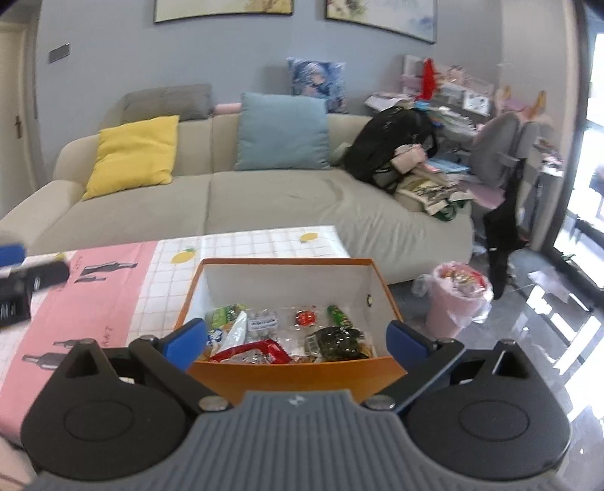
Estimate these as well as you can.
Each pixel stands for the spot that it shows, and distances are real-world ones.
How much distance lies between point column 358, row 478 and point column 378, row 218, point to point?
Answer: It comes to 952 millimeters.
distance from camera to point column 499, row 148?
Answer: 937 millimeters.
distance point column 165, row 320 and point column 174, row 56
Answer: My estimate is 1458 millimeters.
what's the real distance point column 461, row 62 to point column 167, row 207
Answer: Roughly 2110 millimeters in a straight line.
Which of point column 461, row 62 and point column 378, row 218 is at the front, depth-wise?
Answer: That's point column 378, row 218.
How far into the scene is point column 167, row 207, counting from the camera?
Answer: It's about 905 millimeters away.
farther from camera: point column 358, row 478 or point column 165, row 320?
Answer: Point column 165, row 320 sits farther back.
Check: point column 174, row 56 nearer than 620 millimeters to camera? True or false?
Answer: False
